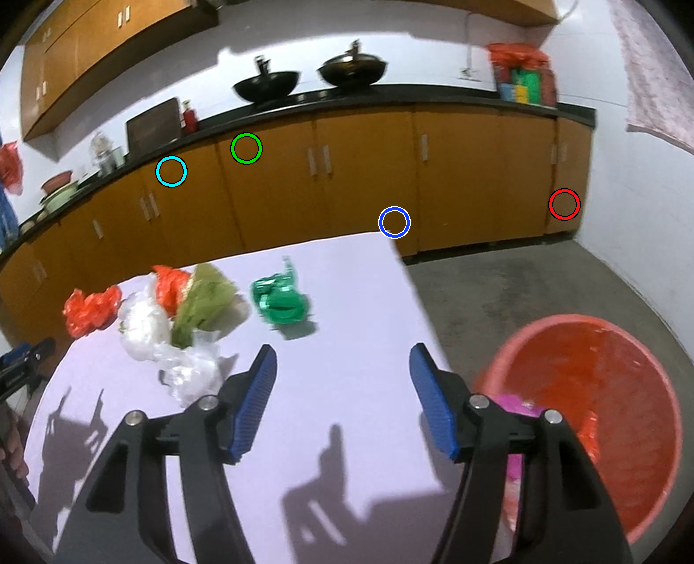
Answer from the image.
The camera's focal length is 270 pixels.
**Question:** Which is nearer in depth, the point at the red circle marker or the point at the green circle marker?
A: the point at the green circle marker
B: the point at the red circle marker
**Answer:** A

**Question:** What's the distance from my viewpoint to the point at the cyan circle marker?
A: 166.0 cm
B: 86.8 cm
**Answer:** B

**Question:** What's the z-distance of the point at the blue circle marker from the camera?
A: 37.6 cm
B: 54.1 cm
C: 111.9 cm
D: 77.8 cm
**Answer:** C

